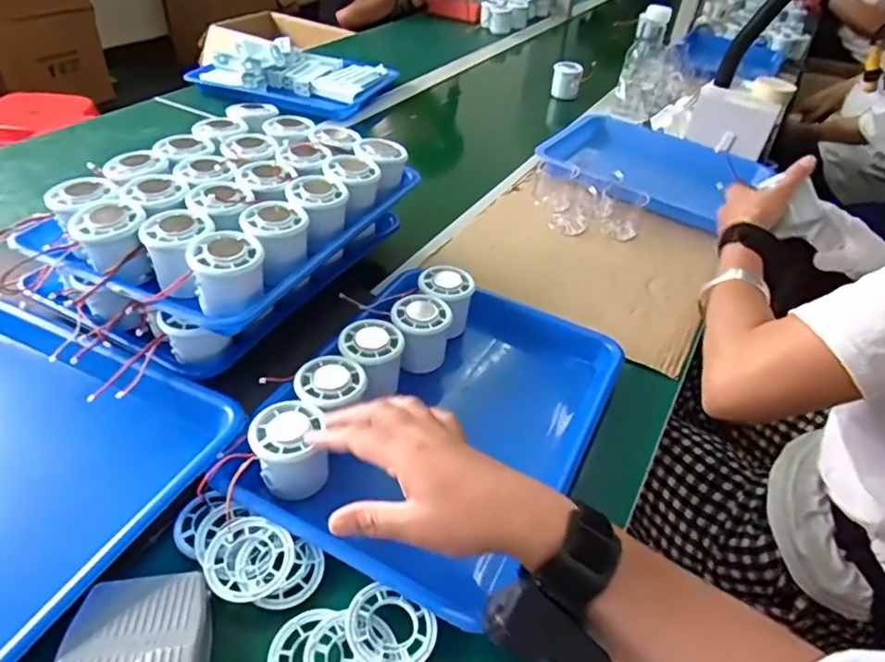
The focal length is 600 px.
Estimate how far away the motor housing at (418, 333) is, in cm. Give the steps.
Opposite edges: (421, 293), (421, 374)
Real size ≈ 7.7 cm
Size in the image = 374 − 293 = 81 px
Distance = focal length × real size / size in the image = 600 × 7.7 / 81 = 57.0 cm
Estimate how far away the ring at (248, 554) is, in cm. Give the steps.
Opposite edges: (201, 562), (294, 562)
Real size ≈ 6.3 cm
Size in the image = 294 − 201 = 93 px
Distance = focal length × real size / size in the image = 600 × 6.3 / 93 = 40.6 cm
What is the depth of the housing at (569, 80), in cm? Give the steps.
Opposite edges: (566, 60), (566, 100)
Real size ≈ 7.9 cm
Size in the image = 100 − 60 = 40 px
Distance = focal length × real size / size in the image = 600 × 7.9 / 40 = 118.5 cm
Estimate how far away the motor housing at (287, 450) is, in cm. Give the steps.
Opposite edges: (287, 400), (287, 500)
Real size ≈ 7.6 cm
Size in the image = 500 − 400 = 100 px
Distance = focal length × real size / size in the image = 600 × 7.6 / 100 = 45.6 cm
